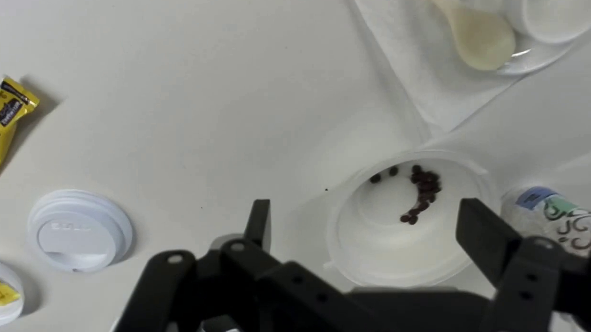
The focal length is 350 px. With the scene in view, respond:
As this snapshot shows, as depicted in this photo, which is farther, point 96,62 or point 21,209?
point 21,209

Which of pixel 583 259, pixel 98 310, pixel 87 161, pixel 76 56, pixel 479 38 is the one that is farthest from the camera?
pixel 98 310

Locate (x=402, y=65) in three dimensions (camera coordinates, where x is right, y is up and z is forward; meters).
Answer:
(0.087, 0.082, 0.284)

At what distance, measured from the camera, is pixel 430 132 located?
315 mm

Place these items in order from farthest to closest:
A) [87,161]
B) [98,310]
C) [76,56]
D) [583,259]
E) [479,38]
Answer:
1. [98,310]
2. [87,161]
3. [76,56]
4. [479,38]
5. [583,259]

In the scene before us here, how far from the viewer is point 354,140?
31.8cm

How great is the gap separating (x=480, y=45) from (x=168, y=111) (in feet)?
0.808

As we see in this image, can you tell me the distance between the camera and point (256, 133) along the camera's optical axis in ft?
1.016

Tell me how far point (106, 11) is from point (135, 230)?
20.3cm

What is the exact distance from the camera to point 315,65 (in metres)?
0.283

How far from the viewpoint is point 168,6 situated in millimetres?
256

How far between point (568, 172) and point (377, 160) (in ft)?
0.648

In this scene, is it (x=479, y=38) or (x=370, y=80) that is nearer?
(x=479, y=38)

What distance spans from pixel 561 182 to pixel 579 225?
0.080 metres

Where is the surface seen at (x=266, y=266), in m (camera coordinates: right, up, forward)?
(-0.009, -0.030, 0.103)

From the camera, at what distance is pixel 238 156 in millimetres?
320

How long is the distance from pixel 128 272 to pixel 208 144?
0.181m

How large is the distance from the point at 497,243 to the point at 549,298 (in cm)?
4.6

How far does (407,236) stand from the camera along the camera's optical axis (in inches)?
14.29

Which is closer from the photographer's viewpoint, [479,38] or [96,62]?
[479,38]

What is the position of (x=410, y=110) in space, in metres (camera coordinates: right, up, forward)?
(0.101, 0.049, 0.307)

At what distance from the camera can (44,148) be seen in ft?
1.000

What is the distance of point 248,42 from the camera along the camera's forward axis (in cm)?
27.1
